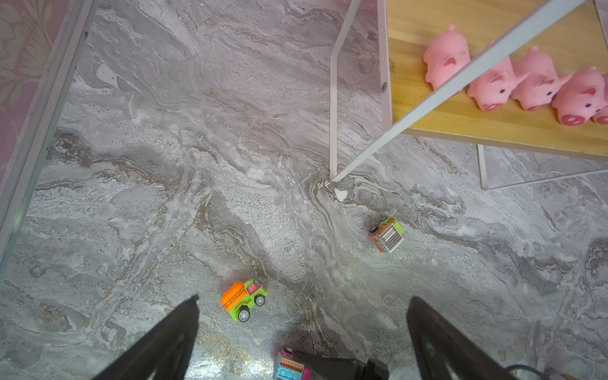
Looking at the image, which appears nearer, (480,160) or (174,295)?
(174,295)

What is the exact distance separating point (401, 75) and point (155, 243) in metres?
0.320

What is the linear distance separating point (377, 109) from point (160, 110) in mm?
335

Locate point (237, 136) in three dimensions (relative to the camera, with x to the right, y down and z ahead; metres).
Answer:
(-0.097, -0.074, 0.311)

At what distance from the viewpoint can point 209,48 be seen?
325 millimetres

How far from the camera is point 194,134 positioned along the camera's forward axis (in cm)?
29.9

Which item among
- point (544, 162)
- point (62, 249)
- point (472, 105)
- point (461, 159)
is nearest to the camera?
point (472, 105)

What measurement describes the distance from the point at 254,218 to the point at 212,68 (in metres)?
0.220

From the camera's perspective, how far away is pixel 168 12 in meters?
0.321

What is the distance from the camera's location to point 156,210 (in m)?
0.274

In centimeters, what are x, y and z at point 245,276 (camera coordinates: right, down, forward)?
(-7.6, 10.5, 28.2)

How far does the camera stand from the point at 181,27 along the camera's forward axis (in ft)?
1.055

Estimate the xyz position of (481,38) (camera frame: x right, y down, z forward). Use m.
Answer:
(0.176, -0.141, 0.212)

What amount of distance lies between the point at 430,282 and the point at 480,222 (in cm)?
13.9

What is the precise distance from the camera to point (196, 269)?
27.2cm

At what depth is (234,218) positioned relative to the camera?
291 mm

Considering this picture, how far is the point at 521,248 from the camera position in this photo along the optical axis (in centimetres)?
38.0

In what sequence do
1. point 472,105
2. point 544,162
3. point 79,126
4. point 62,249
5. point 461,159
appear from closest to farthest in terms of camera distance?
1. point 472,105
2. point 62,249
3. point 79,126
4. point 461,159
5. point 544,162

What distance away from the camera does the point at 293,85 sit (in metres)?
0.344

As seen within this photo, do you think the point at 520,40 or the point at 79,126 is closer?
the point at 520,40

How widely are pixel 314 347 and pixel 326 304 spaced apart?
51 millimetres

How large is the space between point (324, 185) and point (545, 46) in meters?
0.283

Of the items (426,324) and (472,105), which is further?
(472,105)
